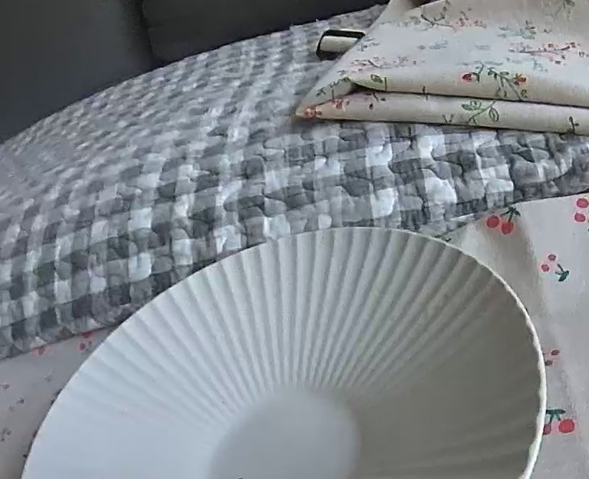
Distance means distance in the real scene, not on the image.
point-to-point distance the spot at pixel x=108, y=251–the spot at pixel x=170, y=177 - 6.5 cm.
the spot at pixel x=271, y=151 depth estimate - 37.0 cm.
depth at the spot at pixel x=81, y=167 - 46.6 cm.
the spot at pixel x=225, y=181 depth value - 36.4 cm.
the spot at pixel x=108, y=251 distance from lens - 36.6 cm.
